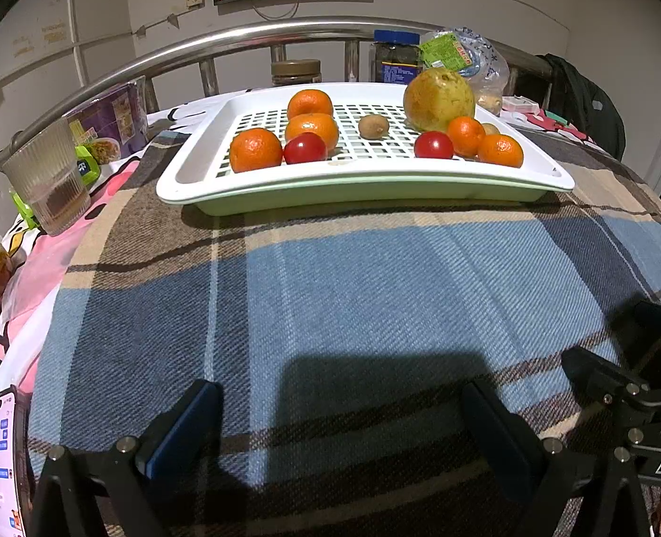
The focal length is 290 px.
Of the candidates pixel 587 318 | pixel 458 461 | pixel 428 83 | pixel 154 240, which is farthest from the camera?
pixel 428 83

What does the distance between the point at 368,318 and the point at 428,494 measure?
0.08 meters

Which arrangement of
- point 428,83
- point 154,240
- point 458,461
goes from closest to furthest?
point 458,461 < point 154,240 < point 428,83

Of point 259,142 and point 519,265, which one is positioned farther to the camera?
point 259,142

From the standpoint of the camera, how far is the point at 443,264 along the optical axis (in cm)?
15.1

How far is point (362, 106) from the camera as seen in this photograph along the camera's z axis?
0.32 m

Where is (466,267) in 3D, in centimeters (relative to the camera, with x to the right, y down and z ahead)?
(7.6, -0.2, 15.0)

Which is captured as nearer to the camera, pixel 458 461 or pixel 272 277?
pixel 458 461

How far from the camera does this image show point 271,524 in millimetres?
69

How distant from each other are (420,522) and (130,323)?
0.532 ft

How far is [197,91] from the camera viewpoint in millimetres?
472

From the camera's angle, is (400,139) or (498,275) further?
(400,139)

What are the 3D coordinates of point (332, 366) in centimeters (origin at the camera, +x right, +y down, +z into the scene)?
(0.1, 4.0, 11.4)

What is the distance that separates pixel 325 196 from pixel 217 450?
5.76 inches

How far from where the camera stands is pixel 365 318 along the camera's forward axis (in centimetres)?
12.9

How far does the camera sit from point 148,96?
0.45 metres

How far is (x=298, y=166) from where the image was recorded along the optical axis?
15.3 centimetres

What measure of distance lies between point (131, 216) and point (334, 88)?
0.911 ft

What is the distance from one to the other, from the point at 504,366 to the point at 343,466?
0.08 metres

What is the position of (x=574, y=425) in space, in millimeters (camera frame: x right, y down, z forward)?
(113, 69, 83)

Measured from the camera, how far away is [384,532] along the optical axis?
6.6cm

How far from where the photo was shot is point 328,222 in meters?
0.18

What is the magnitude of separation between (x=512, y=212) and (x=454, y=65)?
308mm
